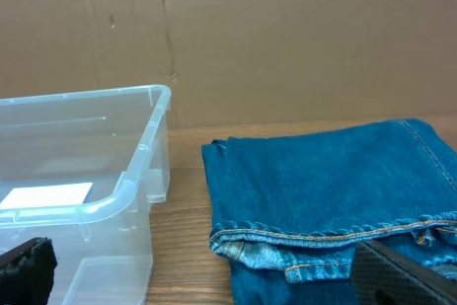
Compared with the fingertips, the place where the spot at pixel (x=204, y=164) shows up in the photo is higher.
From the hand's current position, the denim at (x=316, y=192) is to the right.
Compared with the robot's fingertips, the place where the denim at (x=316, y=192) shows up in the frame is higher.
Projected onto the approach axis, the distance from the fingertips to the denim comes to 212 millimetres.
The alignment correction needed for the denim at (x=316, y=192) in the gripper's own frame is 118 millimetres right and 120 millimetres down.
